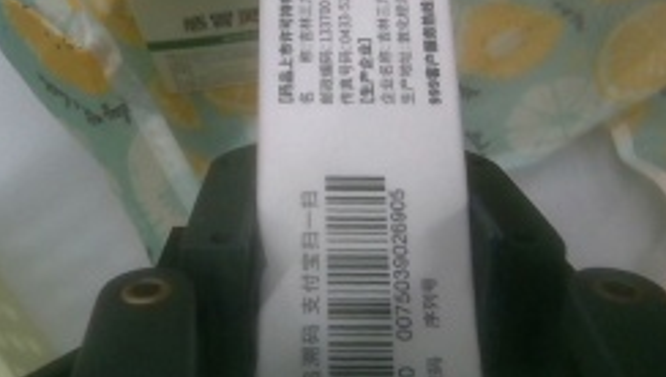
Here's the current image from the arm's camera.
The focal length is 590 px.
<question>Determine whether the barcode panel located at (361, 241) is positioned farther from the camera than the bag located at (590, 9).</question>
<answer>no</answer>
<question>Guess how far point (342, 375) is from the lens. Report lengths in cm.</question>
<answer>6.9 cm</answer>
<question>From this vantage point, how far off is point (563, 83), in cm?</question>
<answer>26.6 cm</answer>
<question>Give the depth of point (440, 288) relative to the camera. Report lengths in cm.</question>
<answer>7.2 cm</answer>
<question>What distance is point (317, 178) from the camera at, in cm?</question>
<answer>7.4 cm</answer>
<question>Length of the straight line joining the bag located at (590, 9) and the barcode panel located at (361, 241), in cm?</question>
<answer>24.9 cm</answer>
